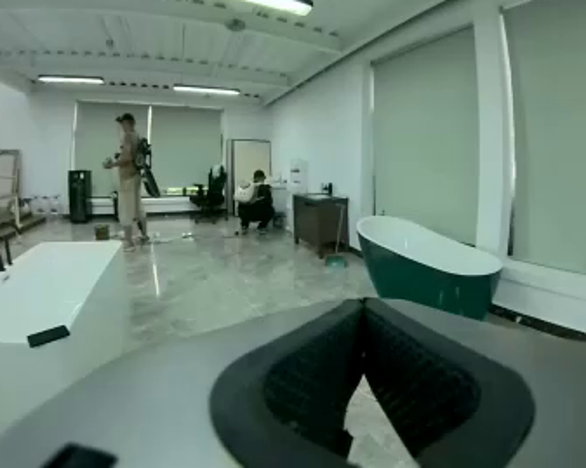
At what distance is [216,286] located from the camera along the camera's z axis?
2.764 m

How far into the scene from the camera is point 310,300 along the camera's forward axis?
2429mm

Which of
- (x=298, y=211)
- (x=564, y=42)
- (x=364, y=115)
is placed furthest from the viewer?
(x=298, y=211)

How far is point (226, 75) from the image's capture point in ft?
13.882

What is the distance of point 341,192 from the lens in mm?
3657

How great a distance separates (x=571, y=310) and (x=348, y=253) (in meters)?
2.672

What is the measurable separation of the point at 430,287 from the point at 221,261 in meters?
2.514

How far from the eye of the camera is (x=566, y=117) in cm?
110.4

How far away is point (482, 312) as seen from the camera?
5.152ft

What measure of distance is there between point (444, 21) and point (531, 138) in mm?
1438

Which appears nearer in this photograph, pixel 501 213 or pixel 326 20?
pixel 501 213

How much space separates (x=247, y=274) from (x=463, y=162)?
2550 millimetres

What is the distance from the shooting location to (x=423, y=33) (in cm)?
195.1

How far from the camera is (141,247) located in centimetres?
389.9

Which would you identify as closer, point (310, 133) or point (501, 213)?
point (501, 213)

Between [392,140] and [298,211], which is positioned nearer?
[392,140]

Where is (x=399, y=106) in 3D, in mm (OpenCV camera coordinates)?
(1199, -1465, 2631)

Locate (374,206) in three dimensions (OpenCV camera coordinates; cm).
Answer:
(106.0, -34.6, 333.3)

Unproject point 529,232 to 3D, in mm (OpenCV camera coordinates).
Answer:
(1845, 86, 1584)

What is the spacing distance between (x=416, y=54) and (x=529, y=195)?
1960mm

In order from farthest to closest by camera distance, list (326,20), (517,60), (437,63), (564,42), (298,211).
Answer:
(298,211) > (326,20) > (437,63) > (517,60) > (564,42)

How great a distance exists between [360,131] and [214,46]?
99.44 inches

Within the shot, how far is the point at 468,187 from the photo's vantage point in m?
2.039
